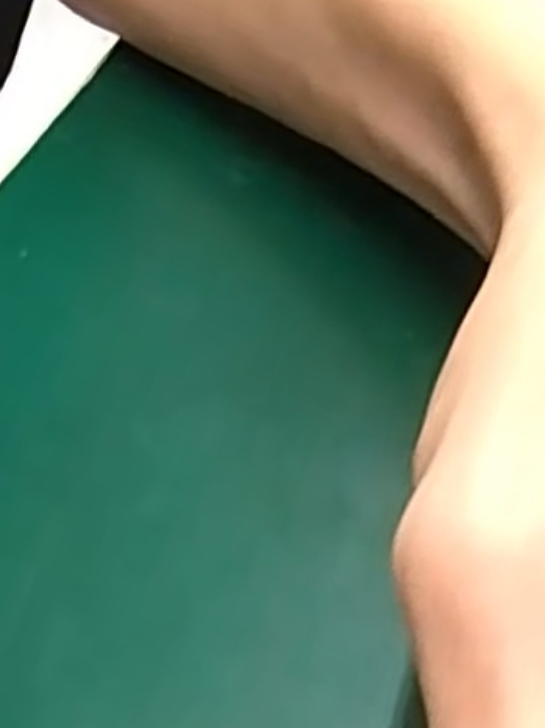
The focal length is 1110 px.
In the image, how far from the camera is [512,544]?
0.350ft

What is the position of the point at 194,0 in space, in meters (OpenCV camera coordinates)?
(-0.018, -0.083, 0.248)

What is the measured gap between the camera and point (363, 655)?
165 millimetres

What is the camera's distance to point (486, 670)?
0.346 ft

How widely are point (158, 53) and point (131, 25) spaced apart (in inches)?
0.40

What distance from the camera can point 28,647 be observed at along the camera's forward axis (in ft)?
0.580

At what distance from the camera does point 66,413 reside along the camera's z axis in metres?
0.211

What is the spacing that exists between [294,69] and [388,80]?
0.111 ft

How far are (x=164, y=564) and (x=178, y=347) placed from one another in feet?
0.168

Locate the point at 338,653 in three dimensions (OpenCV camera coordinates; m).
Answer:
(0.010, 0.041, 0.166)

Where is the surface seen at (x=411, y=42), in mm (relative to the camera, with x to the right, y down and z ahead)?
(24, -55, 185)

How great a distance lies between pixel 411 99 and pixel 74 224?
0.313 ft

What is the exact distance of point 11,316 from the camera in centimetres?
23.4

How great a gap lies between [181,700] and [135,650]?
12mm

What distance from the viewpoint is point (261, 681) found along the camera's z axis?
6.54 inches

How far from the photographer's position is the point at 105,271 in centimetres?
24.1

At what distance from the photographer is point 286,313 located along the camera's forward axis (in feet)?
0.724
